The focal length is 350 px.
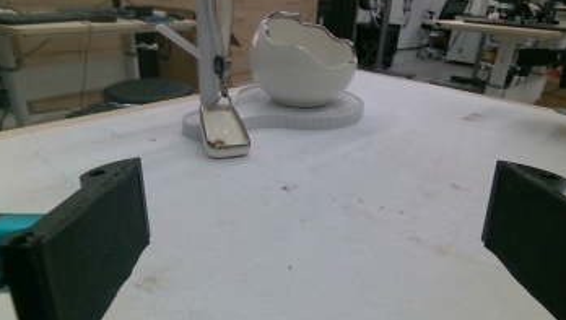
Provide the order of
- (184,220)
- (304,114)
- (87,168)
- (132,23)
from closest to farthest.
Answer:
(184,220) < (87,168) < (304,114) < (132,23)

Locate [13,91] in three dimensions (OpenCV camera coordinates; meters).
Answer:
(-1.126, -0.286, 1.451)

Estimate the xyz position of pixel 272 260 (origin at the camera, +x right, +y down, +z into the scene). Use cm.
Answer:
(-0.6, 5.8, 20.4)

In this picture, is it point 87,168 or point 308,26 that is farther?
point 308,26

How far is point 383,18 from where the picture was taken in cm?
341.9

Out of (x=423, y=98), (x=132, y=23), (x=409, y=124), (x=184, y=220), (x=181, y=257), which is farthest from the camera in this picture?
(x=132, y=23)

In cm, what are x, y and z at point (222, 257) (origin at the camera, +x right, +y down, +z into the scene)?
(-3.5, 5.6, 20.4)

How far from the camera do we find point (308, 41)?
48.0 cm

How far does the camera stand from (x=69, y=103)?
168.0cm

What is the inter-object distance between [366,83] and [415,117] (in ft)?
0.64

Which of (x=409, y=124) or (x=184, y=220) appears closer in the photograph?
(x=184, y=220)

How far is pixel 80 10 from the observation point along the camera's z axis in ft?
4.96

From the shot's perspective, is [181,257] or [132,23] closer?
[181,257]

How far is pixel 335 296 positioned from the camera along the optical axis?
7.20 inches

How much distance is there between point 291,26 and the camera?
0.46 m

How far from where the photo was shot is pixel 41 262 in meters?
0.05

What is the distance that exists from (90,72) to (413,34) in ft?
12.20

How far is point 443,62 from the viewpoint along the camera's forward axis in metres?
4.59

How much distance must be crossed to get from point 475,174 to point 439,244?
0.13 meters

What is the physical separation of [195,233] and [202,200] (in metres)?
0.04

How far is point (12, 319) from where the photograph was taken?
15.8 centimetres

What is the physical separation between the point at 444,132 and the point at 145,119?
354 millimetres

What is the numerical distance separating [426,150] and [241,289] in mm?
268
